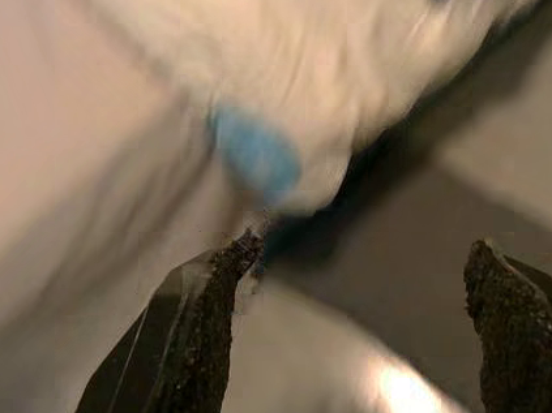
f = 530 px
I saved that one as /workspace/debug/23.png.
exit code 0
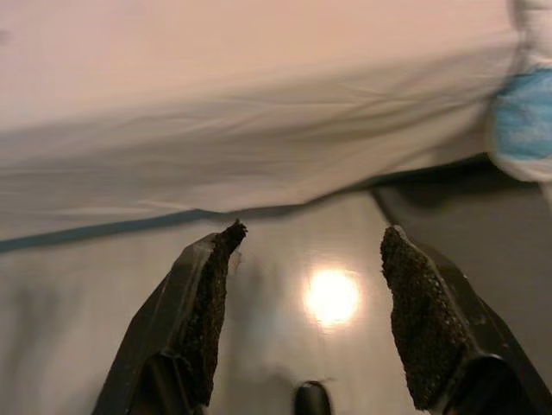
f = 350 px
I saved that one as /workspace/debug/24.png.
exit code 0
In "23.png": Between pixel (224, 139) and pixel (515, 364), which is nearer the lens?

Pixel (515, 364).

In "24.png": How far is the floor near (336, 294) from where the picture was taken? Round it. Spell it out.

Sixty-six centimetres.

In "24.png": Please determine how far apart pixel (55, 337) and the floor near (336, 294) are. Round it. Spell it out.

Sixty-nine centimetres.

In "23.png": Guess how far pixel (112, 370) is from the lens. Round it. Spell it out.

Seven centimetres.

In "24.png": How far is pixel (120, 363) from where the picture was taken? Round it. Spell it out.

Six centimetres.

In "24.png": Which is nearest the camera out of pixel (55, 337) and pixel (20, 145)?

Pixel (20, 145).

